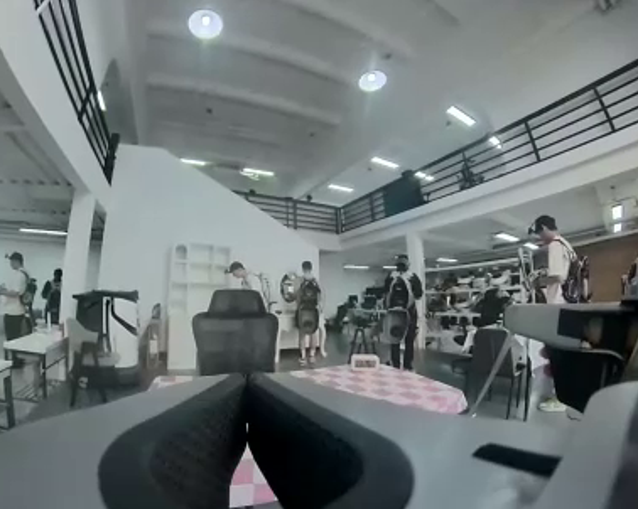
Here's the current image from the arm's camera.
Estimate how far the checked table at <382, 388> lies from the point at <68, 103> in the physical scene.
3.36 m
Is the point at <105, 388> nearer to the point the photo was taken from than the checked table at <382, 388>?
no
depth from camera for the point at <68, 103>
1.46 m
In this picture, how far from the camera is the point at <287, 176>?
10.71 m
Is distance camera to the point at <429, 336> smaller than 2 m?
no
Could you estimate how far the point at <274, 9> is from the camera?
3.89 m
